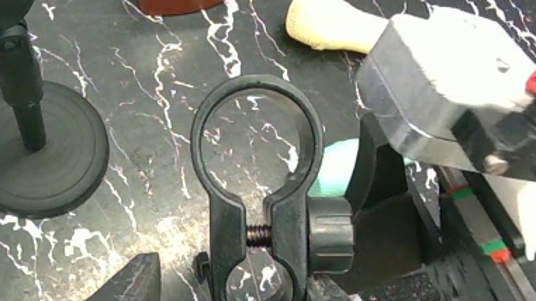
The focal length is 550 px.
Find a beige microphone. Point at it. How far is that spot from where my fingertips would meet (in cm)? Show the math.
Where the fingertips would meet: pixel (226, 270), depth ≈ 14.9 cm
Beige microphone: pixel (322, 21), depth ≈ 47.8 cm
Ahead = object depth - fingertip depth = 47.8 - 14.9 = 32.9 cm
Right of the fingertips ≈ 8.0 cm
Down from the fingertips ≈ -17.5 cm
Straight-line distance = √(ahead² + right² + down²) = √(32.9² + 8.0² + (-17.5)²) = 38.1 cm
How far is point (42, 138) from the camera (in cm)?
40.2
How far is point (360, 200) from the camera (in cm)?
24.1
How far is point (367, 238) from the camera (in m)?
0.253
